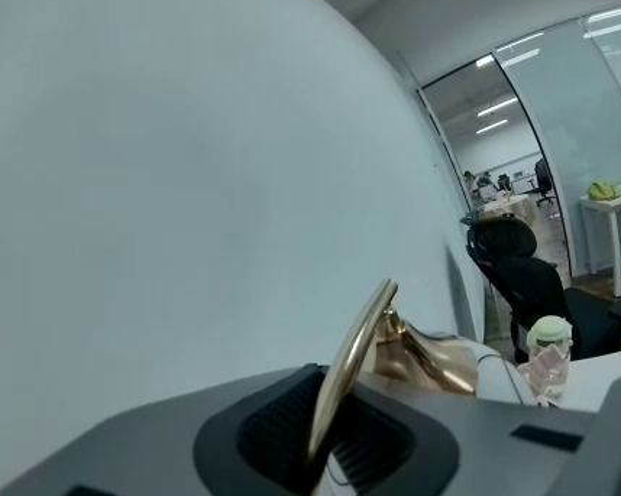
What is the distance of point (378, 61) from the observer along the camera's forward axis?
1154mm

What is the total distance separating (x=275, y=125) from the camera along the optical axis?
0.292 m

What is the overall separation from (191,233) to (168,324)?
7.8 centimetres

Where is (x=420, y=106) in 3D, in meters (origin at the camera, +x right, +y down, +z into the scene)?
(1.049, -1.377, 1.767)

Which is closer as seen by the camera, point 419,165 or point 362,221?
point 362,221

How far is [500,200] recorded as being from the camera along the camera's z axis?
268.5cm

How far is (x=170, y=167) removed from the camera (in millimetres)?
175

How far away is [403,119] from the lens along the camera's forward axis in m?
0.961

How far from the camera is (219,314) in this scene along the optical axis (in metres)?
0.173

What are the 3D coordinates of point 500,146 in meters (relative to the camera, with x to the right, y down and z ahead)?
(5.423, -2.973, 4.782)

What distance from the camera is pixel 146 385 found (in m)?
0.116

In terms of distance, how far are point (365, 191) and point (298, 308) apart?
0.290 metres

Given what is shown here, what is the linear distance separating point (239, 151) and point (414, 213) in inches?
22.02

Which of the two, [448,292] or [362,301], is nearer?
[362,301]

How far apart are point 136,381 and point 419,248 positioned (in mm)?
630

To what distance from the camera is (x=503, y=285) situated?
2.156 ft

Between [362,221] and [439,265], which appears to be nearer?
[362,221]
